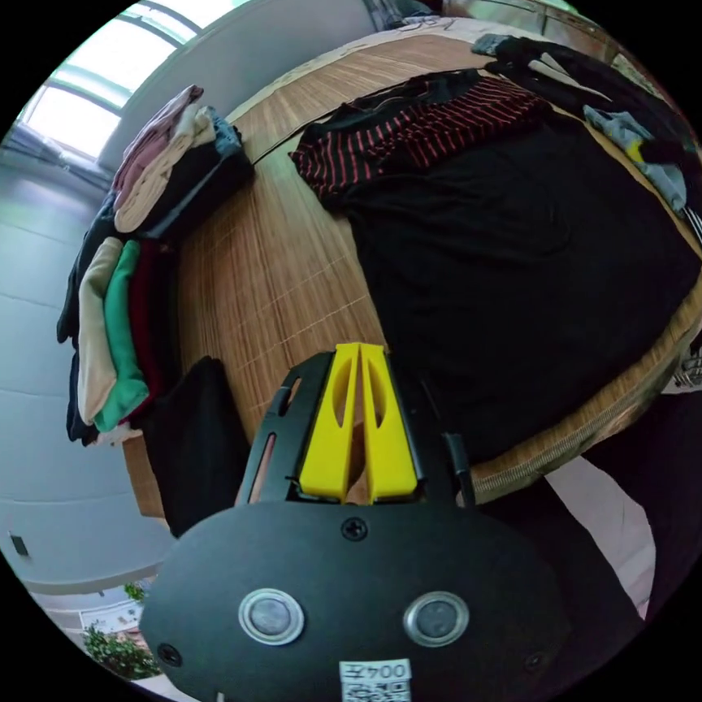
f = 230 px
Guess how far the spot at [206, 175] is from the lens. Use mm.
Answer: 352 mm.
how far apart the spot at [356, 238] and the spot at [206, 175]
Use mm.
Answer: That's roughly 409 mm.
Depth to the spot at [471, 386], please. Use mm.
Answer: Somewhere near 205 mm.
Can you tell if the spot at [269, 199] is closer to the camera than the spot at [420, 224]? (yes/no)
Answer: No.
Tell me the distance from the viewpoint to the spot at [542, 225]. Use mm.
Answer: Somewhere near 186 mm.
